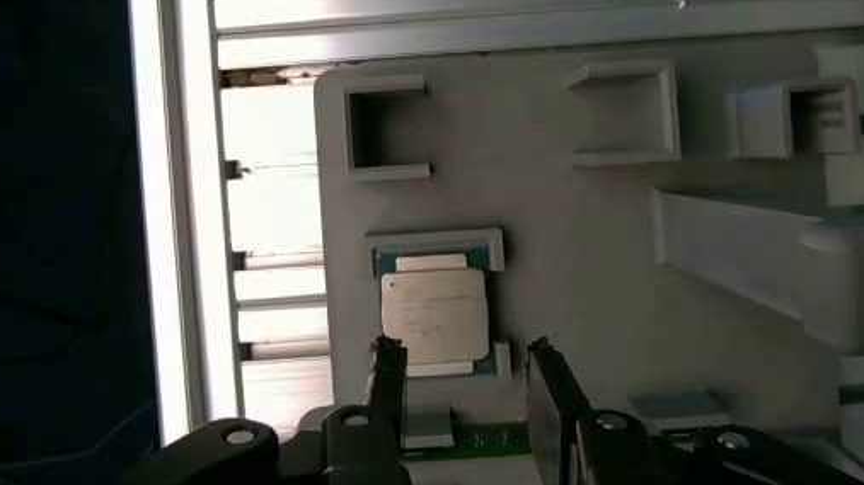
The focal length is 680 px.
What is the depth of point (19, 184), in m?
1.118
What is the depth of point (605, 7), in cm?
29.5
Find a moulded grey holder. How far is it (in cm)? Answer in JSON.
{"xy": [646, 133], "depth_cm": 27.1}
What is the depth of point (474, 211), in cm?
28.8
